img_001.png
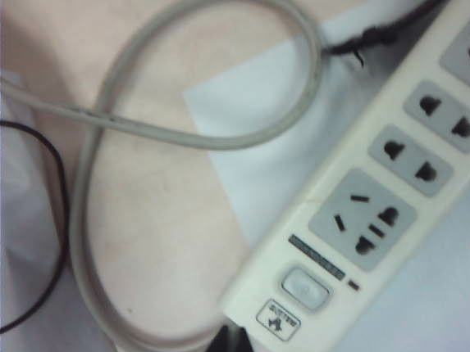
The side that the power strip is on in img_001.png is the right.
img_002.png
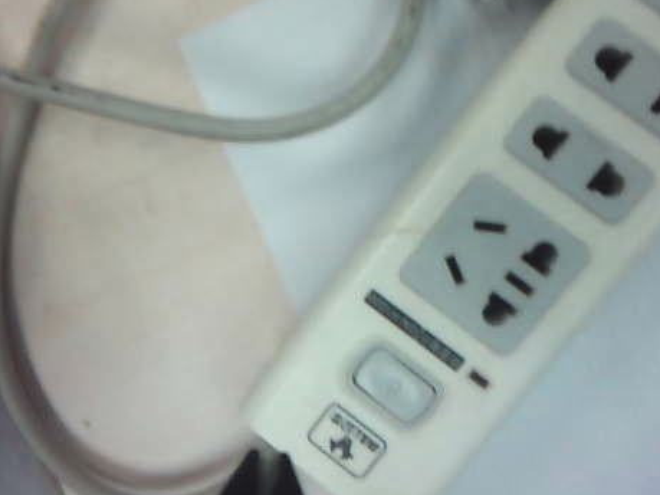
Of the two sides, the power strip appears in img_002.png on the right.
